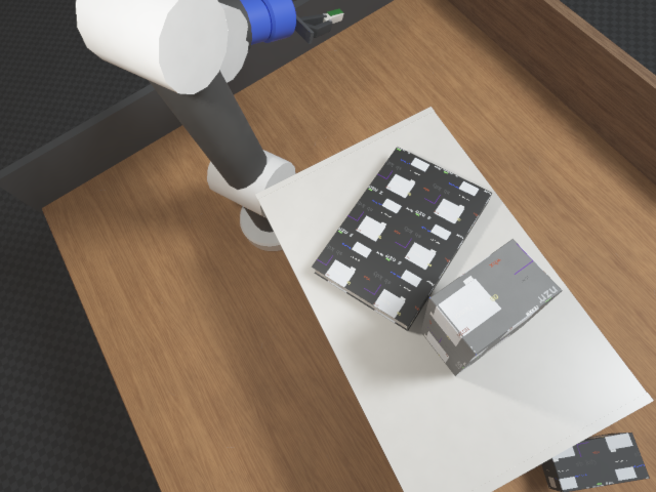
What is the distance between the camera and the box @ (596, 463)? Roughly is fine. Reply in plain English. Maybe 28 in.
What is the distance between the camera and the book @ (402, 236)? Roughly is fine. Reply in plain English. Maybe 24 in.
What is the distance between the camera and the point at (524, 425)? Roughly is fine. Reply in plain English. Maybe 21 in.
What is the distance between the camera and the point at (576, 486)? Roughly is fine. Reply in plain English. Maybe 27 in.
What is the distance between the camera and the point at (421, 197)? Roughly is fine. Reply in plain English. Maybe 25 in.
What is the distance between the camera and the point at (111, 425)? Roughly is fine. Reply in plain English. Maybe 64 in.
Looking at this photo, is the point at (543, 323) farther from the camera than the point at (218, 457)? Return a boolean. False
